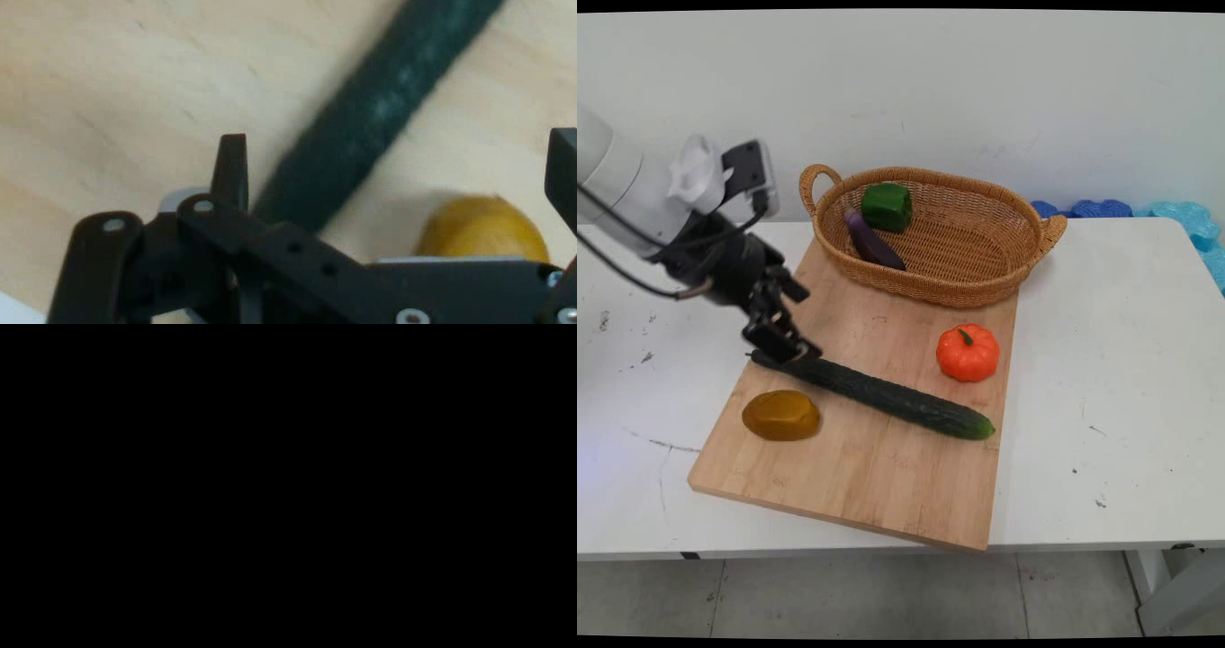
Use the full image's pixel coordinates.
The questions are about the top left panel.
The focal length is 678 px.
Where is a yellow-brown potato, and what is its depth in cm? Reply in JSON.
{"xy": [483, 228], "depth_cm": 25.9}
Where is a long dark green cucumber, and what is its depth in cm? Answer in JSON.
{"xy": [451, 19], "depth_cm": 30.1}
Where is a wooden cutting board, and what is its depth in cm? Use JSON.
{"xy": [148, 64], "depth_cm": 32.6}
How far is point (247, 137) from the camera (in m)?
0.317
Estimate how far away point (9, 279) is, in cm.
30.1
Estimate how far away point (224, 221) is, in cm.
12.9
